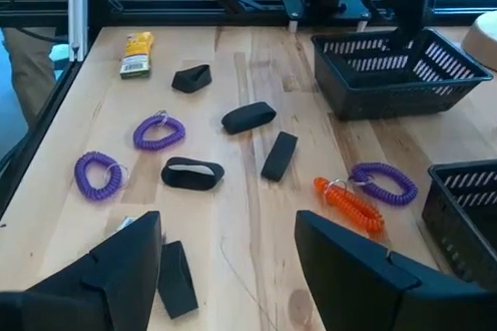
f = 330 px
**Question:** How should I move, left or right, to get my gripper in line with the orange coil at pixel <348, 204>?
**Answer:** right

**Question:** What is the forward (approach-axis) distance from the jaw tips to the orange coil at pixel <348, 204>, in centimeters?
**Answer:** 15.1

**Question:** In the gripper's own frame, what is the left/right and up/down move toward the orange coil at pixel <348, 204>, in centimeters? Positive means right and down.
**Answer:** [11.2, 7.1]

